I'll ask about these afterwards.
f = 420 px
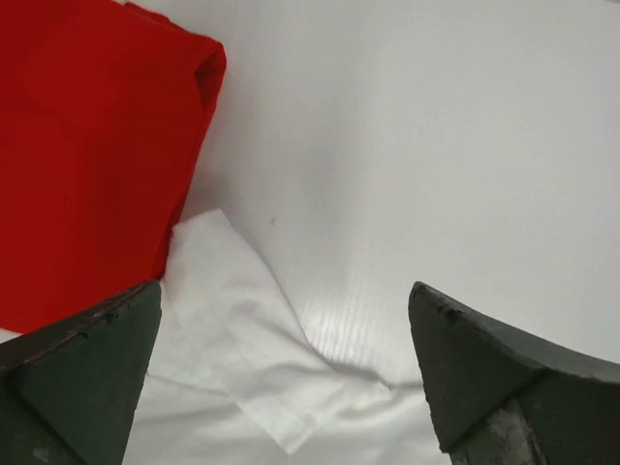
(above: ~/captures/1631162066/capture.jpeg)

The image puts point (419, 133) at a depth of 28.1 centimetres.
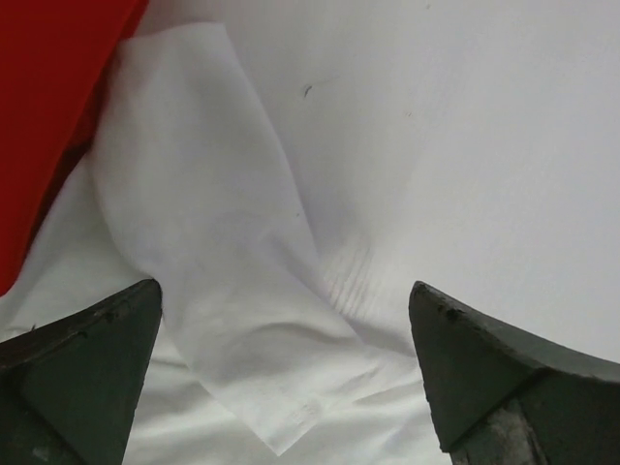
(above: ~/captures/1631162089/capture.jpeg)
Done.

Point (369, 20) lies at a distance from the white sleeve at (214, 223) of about 9.4 centimetres.
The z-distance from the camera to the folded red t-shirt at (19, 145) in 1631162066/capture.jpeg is 24.9 centimetres.
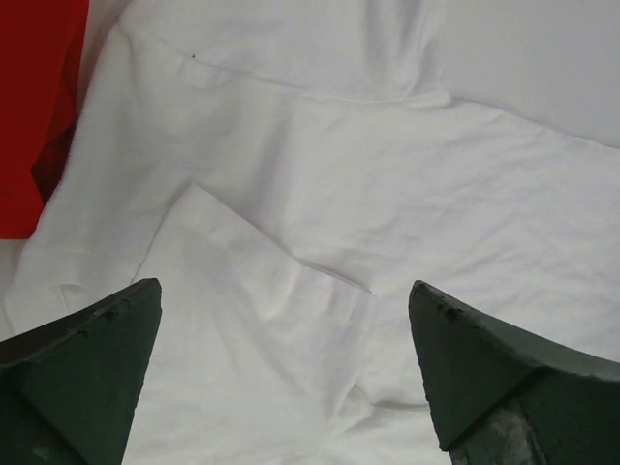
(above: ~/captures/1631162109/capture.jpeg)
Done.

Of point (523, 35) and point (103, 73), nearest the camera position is point (103, 73).
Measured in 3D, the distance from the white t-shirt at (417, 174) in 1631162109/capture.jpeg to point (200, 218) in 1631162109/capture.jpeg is 14.5 centimetres.
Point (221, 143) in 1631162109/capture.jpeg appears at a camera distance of 24.1 centimetres.
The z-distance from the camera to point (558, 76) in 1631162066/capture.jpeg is 28.7 centimetres.
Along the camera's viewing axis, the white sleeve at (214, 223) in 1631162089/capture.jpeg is 14.7 centimetres out.
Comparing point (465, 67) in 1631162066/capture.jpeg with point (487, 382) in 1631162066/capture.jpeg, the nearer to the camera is point (487, 382) in 1631162066/capture.jpeg.
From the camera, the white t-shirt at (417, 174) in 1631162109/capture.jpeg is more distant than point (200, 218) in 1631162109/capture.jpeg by 4.3 centimetres.
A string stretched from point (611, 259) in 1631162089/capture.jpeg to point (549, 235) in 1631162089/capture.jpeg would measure 4.8 centimetres.
